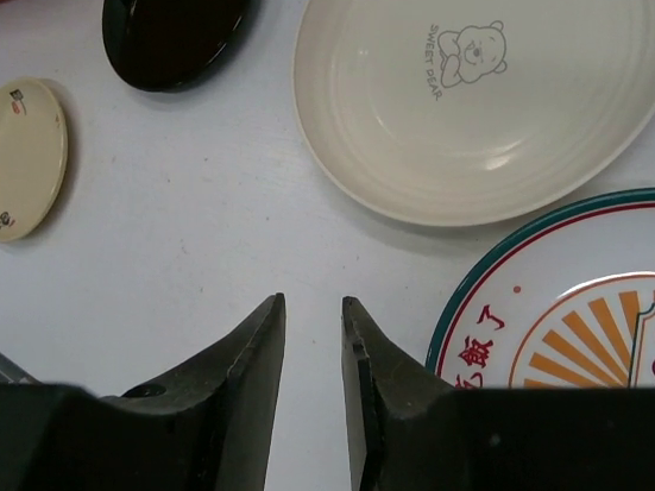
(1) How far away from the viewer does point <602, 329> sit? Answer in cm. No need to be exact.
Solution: 21
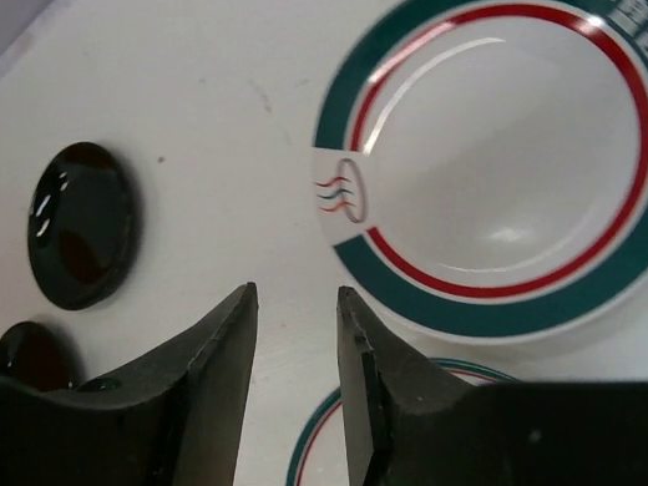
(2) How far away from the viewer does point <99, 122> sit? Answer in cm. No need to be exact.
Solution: 45
